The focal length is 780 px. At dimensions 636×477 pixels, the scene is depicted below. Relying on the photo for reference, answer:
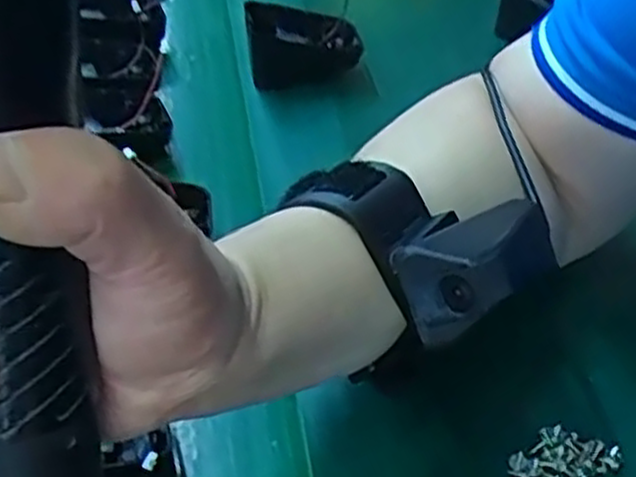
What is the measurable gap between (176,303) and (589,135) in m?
0.19

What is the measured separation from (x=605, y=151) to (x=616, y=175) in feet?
0.04

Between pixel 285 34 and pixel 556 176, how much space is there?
0.766ft

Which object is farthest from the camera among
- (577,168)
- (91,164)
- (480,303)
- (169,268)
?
(577,168)

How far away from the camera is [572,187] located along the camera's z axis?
310mm

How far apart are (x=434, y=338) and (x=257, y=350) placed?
0.173 ft

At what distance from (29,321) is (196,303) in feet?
0.11

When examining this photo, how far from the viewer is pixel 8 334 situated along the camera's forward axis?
0.16 meters

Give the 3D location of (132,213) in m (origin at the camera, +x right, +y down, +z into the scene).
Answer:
(-0.034, -0.004, 0.150)

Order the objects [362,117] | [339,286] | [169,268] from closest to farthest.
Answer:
[169,268]
[339,286]
[362,117]

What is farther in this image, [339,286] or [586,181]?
[586,181]

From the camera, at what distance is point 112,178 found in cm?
14.5

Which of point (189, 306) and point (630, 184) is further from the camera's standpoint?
point (630, 184)

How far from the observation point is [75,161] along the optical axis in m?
0.14

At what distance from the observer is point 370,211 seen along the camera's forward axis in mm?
256

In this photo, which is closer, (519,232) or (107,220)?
(107,220)

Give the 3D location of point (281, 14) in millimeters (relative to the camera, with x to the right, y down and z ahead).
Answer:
(-22, -138, 498)

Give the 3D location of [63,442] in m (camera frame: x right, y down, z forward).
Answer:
(-0.055, 0.045, 0.174)

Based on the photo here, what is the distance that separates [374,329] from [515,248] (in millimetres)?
53

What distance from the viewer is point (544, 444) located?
29.6 cm

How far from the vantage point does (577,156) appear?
300 mm

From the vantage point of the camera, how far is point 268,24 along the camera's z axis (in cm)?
48.7

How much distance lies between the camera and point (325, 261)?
23.9 centimetres
